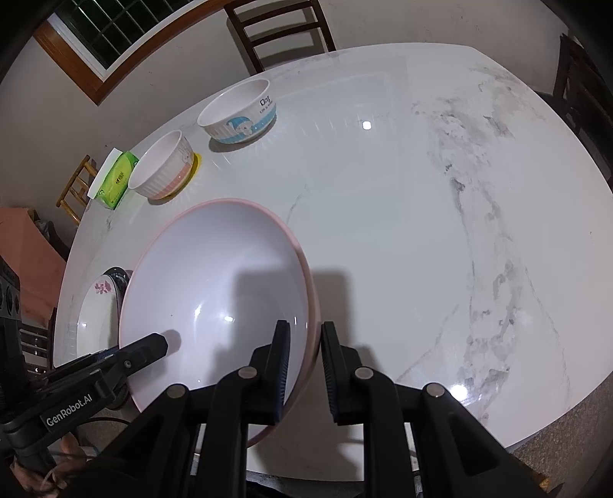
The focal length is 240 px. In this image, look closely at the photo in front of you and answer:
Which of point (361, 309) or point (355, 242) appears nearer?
point (361, 309)

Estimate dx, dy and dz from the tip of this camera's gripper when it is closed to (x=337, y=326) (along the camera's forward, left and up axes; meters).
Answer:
(0.041, -0.025, -0.010)

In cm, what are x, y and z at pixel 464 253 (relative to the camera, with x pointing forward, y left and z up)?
(15.6, -13.0, 0.9)

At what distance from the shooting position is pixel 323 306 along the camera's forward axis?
18.0 centimetres

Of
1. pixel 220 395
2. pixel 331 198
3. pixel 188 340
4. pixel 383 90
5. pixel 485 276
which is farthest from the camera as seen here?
pixel 383 90

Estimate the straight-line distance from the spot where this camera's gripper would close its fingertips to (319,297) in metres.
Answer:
0.057

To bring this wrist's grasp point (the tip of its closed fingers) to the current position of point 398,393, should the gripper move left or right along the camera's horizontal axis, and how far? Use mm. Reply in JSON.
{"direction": "right", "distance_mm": 32}

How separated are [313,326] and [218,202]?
3.88 inches

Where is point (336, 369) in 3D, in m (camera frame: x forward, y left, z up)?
(0.081, -0.013, -0.039)

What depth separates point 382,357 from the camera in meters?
0.151

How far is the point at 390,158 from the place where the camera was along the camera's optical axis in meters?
0.212

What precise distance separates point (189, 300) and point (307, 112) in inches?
11.41

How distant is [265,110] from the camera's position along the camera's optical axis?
0.252 metres

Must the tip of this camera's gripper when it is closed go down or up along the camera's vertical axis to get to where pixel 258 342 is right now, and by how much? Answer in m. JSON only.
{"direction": "down", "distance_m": 0.023}

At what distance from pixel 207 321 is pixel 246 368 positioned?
122 mm

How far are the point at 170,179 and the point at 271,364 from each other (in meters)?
0.299

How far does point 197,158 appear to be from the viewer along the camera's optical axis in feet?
1.096

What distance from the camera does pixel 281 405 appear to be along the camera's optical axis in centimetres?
6.8

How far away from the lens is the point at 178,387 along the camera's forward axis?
0.065m

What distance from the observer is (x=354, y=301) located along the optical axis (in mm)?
173

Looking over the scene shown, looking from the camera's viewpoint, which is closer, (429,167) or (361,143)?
(429,167)

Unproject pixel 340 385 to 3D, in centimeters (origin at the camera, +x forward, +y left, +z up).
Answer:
(7.3, -1.3, -4.2)

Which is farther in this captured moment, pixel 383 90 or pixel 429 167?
pixel 383 90

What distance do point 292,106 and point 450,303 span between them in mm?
341

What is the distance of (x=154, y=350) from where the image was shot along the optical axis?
0.445ft

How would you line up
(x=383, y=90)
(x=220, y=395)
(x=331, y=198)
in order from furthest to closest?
1. (x=383, y=90)
2. (x=331, y=198)
3. (x=220, y=395)

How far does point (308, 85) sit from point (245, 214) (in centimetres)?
34.1
